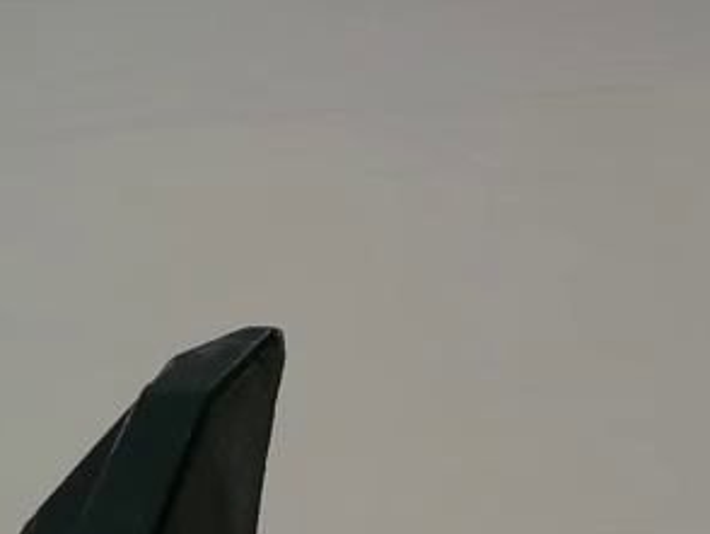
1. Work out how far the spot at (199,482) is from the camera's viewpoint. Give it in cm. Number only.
8.9
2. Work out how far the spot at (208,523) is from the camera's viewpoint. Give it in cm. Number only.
9.1
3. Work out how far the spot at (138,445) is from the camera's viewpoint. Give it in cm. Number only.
8.9
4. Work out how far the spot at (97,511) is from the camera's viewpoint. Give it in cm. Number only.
8.2
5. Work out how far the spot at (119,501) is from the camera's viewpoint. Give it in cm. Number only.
8.3
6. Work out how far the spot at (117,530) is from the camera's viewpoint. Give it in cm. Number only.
7.9
